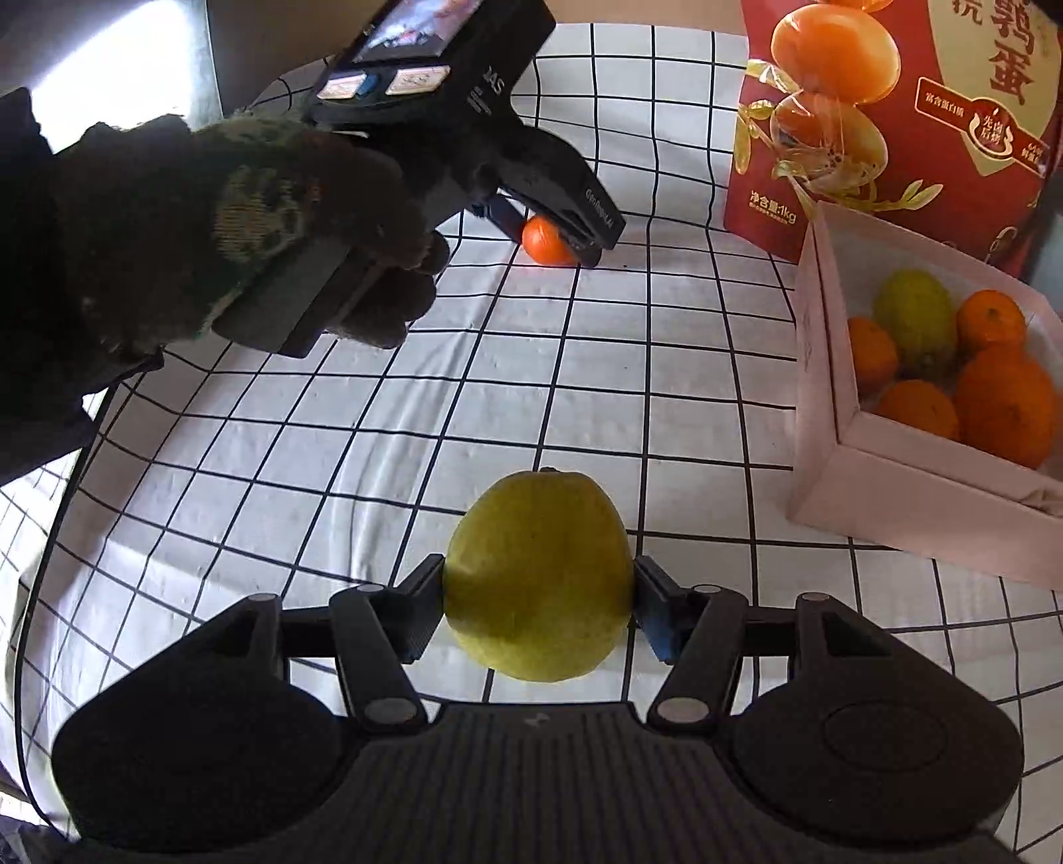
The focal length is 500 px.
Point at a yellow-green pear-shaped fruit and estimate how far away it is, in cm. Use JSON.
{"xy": [539, 575], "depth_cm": 11.0}
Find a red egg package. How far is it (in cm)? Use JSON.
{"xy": [897, 119], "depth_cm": 19.4}
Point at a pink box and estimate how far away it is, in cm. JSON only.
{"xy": [884, 491], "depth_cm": 15.6}
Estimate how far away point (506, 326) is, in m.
0.282
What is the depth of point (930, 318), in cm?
20.3
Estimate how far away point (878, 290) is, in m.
0.266
